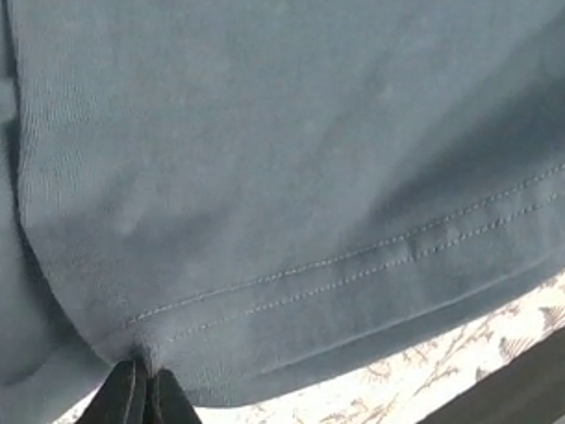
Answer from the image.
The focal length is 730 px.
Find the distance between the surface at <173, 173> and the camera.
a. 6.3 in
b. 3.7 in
a.
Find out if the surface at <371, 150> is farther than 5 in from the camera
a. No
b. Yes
b.
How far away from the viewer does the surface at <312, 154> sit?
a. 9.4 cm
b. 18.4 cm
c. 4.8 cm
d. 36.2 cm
b.
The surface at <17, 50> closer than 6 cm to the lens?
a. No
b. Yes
a.
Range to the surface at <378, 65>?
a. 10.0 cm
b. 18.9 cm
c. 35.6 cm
b.
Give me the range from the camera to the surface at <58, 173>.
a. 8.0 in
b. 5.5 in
b.
